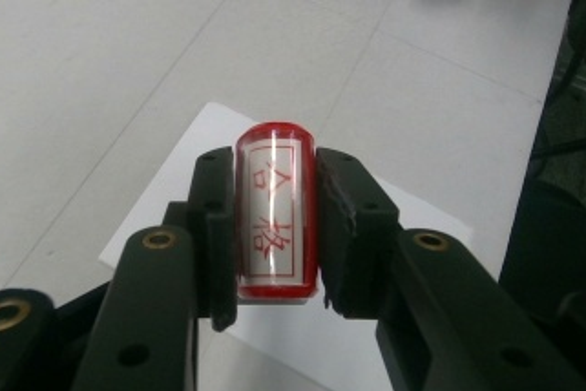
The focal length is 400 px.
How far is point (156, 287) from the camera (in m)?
0.066
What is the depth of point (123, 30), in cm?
23.3
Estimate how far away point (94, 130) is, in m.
0.207
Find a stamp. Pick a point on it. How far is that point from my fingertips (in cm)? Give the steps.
Where the fingertips would meet: at (264, 202), depth ~ 10.8 cm
Stamp: at (276, 214), depth ~ 10.3 cm
Ahead = object depth - fingertip depth = 10.3 - 10.8 = -0.5 cm
Right of the fingertips ~ 0.3 cm
Down from the fingertips ~ 0.3 cm
Distance = sqrt(ahead**2 + right**2 + down**2) = sqrt((-0.5)**2 + 0.3**2 + 0.3**2) = 0.7 cm
